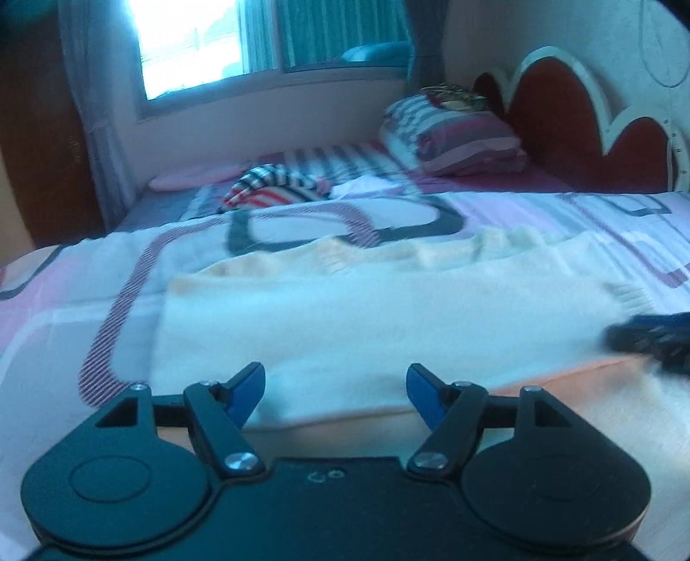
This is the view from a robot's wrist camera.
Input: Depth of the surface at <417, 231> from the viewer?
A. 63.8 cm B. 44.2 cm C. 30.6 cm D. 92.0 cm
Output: C
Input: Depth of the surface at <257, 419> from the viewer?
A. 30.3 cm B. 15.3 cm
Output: B
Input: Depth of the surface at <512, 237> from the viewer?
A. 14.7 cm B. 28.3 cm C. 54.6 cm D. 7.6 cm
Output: B
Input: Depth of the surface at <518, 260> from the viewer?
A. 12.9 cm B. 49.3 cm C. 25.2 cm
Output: C
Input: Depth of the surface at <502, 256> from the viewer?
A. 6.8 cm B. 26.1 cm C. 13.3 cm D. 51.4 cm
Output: B
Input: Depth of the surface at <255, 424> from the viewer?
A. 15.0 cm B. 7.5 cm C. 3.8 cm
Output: A
